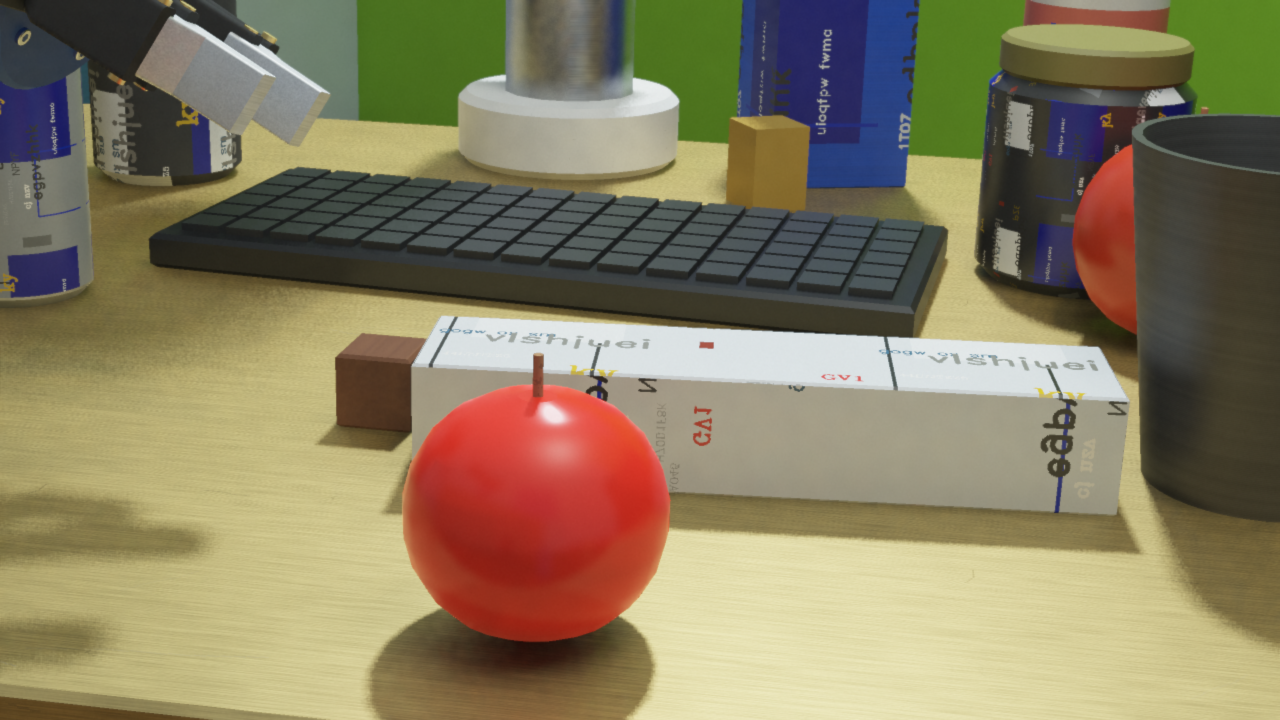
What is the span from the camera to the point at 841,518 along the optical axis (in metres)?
0.517

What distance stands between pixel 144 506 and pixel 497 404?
0.443ft

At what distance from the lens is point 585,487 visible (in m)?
0.413

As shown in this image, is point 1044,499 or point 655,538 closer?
point 655,538

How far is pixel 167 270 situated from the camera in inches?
28.93

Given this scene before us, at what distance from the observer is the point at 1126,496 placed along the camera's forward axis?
539 mm

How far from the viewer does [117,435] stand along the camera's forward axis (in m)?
0.561

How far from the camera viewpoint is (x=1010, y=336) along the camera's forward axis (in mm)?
685

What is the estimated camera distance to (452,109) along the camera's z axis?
464.8 centimetres

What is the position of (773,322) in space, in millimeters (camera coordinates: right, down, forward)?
(49, -14, 680)

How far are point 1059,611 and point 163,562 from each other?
0.227 meters

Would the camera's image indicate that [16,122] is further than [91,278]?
No

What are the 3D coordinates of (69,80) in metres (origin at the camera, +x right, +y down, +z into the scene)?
(-0.205, -0.100, 0.670)

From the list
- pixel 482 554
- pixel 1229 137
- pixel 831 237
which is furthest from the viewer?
pixel 831 237

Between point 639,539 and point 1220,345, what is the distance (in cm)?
18.7

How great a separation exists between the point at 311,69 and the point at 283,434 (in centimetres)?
434.0

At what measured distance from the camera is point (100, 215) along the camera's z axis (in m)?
0.815

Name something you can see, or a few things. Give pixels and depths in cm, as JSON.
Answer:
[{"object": "block", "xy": [376, 382], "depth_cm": 56.6}, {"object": "box", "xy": [817, 409], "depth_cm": 52.0}]
